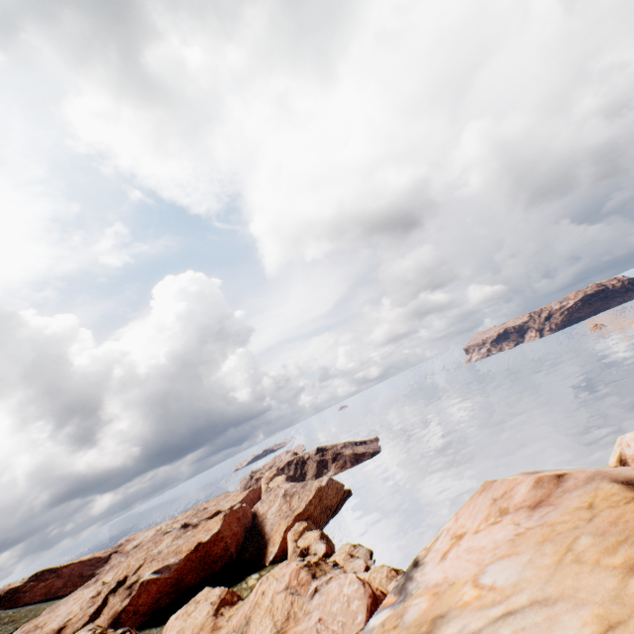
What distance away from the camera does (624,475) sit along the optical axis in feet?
12.6

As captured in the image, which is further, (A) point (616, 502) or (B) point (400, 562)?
(B) point (400, 562)

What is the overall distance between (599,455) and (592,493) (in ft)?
204

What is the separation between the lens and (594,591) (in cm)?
238

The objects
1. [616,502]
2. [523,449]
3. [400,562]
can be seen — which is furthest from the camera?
[523,449]

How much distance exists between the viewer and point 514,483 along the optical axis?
5.61m

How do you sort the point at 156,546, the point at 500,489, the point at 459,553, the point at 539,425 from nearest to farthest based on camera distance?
the point at 459,553 < the point at 500,489 < the point at 539,425 < the point at 156,546

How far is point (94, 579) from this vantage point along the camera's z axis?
234 feet

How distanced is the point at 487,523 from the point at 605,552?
2.99 m

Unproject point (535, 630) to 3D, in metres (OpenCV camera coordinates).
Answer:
(1.68, 2.42, 2.45)

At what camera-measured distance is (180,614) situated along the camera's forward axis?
42625mm

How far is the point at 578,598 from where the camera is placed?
7.98ft

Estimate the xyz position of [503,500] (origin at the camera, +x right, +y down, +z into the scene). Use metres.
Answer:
(3.22, 3.17, 5.47)

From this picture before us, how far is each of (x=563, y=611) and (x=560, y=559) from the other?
0.75 metres

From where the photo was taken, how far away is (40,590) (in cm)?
7338

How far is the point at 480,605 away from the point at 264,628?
4175cm

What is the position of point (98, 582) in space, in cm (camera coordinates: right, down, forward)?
(-4427, 5391, 6425)

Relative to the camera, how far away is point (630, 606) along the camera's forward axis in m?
2.07

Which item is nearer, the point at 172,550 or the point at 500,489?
the point at 500,489

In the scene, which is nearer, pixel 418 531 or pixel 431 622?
pixel 431 622

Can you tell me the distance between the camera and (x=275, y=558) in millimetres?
60594

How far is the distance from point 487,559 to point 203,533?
7859 centimetres

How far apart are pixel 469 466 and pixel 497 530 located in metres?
72.3
